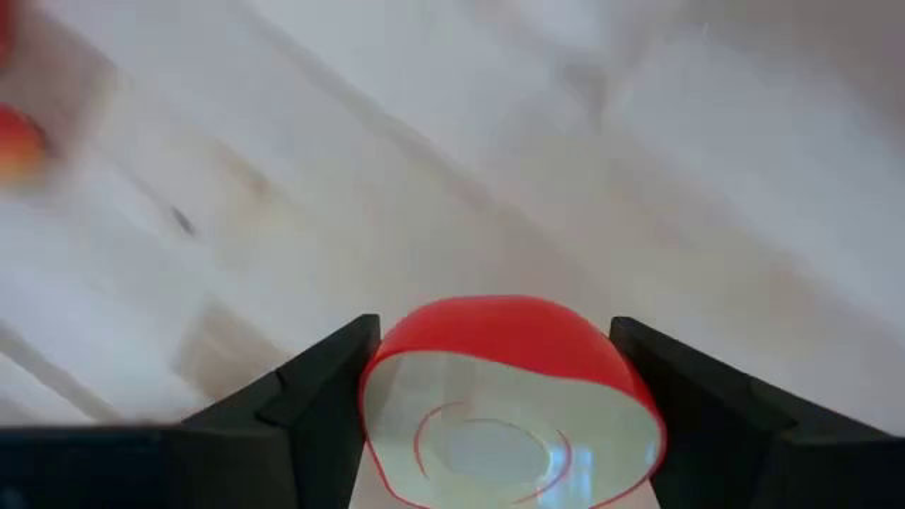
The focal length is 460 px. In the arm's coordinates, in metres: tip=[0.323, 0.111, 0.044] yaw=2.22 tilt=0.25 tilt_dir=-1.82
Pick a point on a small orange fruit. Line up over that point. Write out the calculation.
Small orange fruit: at (26, 167)
Where the gripper would land: (499, 335)
Error right in the picture ≈ -0.177 m
Error up in the picture ≈ 0.041 m
Picture right, in the arm's axes = (cos(yaw), sin(yaw)) = (cos(2.22), sin(2.22)) = (-0.605, 0.797)
Picture up, in the arm's axes = (-sin(yaw), cos(yaw)) = (-0.797, -0.605)
Move = error right × picture right + error up × picture up = -0.177 × (-0.605, 0.797) + 0.041 × (-0.797, -0.605) = (0.074, -0.166) m
New position = tip + move = (0.323, 0.111) + (0.074, -0.166) = (0.397, -0.055) m
Length of the move = √(0.074² + (-0.166)²) = 0.182 m
Already lined up (within 0.02 m)? 0.182 ≥ 0.02, so no
